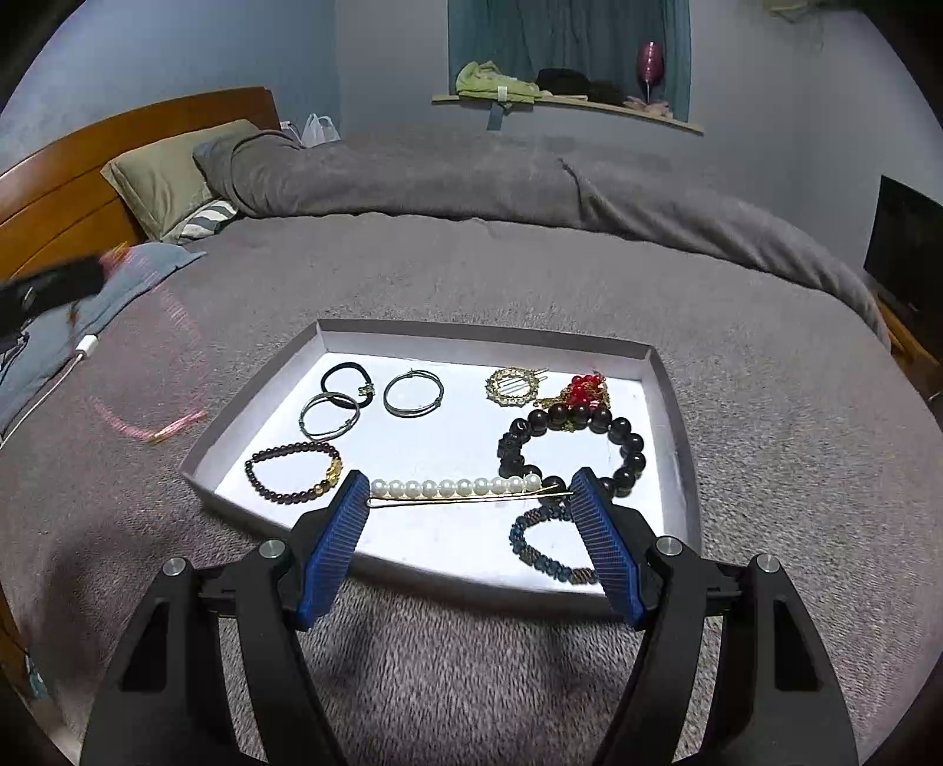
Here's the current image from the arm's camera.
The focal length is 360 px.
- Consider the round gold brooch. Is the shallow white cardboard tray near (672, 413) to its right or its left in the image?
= right
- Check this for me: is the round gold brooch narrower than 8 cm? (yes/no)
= yes
